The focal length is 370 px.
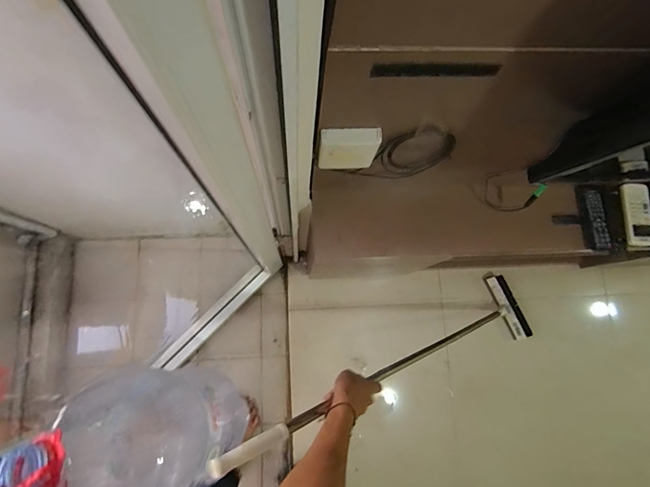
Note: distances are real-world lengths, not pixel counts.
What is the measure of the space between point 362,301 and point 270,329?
1.017ft

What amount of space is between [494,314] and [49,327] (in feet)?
4.255

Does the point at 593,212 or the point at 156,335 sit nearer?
the point at 593,212

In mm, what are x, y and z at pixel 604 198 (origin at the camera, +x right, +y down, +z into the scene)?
(592, -96, 779)

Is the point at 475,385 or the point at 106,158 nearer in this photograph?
the point at 106,158

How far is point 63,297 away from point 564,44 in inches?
51.86

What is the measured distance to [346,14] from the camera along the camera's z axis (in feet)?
1.066

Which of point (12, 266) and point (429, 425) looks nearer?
point (12, 266)

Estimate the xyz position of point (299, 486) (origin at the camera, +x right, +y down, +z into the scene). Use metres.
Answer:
(-0.027, 0.259, 0.392)

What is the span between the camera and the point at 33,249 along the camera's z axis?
3.608 feet

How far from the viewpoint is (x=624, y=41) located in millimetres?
371

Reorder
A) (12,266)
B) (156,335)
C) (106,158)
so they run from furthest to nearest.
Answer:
1. (156,335)
2. (12,266)
3. (106,158)

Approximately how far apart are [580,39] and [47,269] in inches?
52.14

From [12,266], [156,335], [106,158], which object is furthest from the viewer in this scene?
[156,335]

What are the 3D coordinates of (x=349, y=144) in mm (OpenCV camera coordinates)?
(35, -140, 518)

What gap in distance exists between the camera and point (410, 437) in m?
1.248

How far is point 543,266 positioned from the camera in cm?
120.4

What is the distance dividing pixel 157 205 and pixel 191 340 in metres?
0.404

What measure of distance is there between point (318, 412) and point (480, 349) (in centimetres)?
91.9

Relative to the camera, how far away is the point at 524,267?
123.1cm

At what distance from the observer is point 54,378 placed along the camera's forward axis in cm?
106.4

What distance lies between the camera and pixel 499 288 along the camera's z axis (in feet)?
3.885

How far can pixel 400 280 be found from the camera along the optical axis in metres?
1.217
